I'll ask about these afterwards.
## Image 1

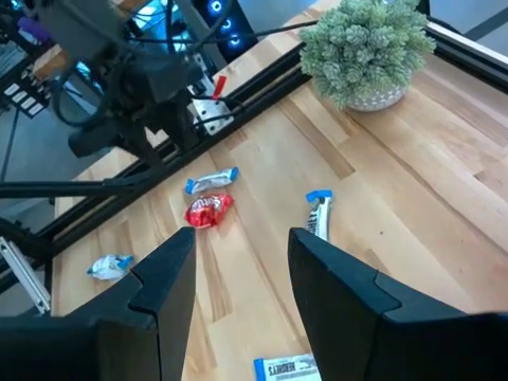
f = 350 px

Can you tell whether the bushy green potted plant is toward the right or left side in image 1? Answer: Right
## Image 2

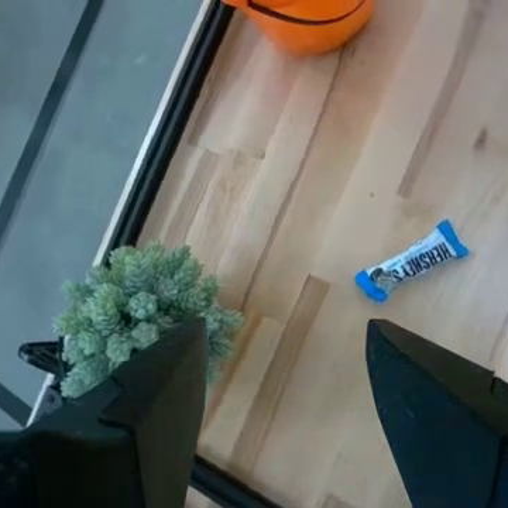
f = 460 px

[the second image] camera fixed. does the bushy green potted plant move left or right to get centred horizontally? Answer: Right
